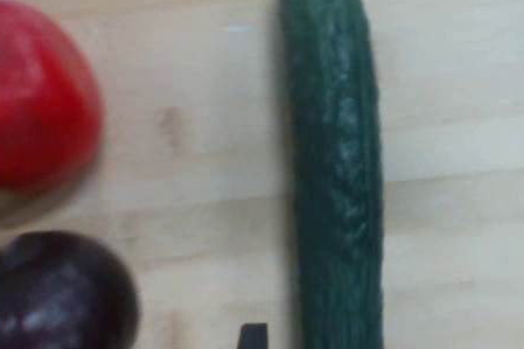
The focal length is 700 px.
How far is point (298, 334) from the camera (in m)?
0.32
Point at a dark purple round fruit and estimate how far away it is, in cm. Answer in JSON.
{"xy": [36, 325], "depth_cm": 25.5}
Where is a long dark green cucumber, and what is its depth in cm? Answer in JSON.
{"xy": [335, 170], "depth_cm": 28.8}
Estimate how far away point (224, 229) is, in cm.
32.5
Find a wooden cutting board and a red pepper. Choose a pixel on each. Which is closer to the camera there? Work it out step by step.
Wooden cutting board: pixel (479, 231), depth: about 31.8 cm
Red pepper: pixel (12, 90), depth: about 27.2 cm
Comparison: 27.2 < 31.8
Answer: red pepper
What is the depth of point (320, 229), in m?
0.29
